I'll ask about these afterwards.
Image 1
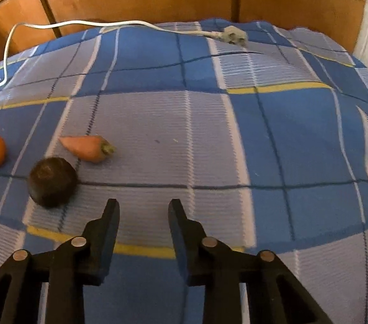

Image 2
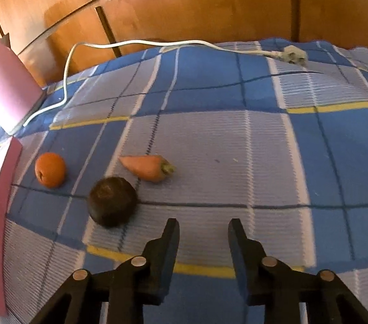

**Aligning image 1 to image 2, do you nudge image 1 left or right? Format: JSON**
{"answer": "right"}

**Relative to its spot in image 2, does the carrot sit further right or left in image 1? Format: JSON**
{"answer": "left"}

